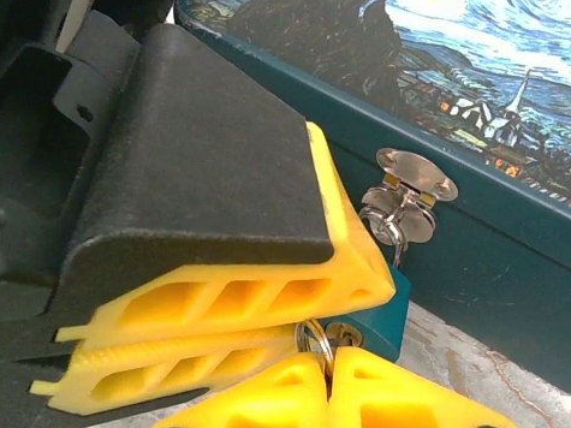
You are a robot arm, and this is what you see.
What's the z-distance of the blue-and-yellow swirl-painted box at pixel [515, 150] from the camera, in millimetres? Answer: 106 mm.
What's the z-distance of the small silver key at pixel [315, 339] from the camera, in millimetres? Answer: 95 mm.
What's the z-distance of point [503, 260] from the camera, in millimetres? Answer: 120 mm.
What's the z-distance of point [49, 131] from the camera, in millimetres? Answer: 65 mm.
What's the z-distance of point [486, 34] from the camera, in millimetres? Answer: 130 mm.
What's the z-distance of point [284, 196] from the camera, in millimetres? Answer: 69 mm.
